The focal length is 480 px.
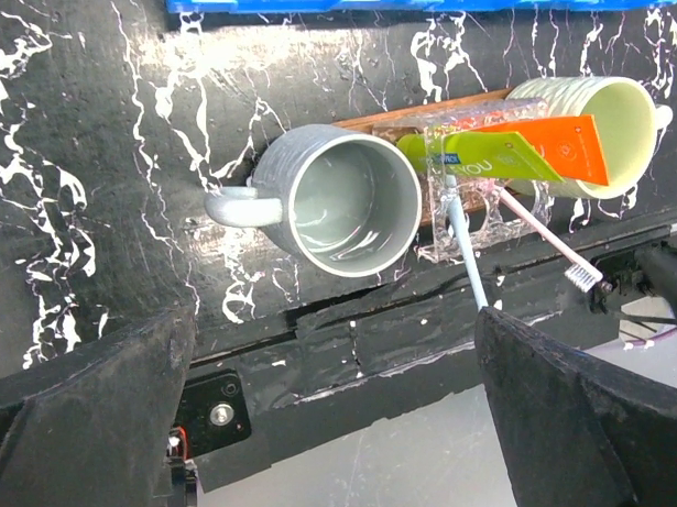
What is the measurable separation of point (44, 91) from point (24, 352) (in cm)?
18.9

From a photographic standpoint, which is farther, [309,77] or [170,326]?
[309,77]

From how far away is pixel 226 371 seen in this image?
415 mm

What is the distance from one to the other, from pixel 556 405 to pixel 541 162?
0.648 feet

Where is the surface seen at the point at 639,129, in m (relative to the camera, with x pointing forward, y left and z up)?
(0.378, -0.241, 0.100)

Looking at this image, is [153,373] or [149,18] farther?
[149,18]

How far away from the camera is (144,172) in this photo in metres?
0.35

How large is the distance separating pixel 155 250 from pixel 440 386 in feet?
1.04

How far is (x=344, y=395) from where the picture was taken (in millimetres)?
462

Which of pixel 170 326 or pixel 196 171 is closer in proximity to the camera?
pixel 170 326

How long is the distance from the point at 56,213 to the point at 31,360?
0.374 ft

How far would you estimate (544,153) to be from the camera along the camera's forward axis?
304 mm

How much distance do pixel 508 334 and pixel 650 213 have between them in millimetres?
554

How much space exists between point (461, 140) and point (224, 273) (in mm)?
214

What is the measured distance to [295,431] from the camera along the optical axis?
17.79 inches

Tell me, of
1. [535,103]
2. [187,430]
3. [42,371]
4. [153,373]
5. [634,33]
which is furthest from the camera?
[634,33]

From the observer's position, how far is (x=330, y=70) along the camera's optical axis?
385mm

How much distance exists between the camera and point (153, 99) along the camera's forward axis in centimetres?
34.4

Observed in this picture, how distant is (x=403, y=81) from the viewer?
0.41m

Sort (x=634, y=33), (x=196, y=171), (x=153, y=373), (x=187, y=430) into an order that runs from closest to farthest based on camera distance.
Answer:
(x=153, y=373)
(x=196, y=171)
(x=187, y=430)
(x=634, y=33)

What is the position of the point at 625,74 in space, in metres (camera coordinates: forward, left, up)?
(0.496, -0.303, 0.189)

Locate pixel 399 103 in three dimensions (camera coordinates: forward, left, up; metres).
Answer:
(0.412, -0.053, 0.130)

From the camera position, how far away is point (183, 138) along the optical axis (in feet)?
1.17
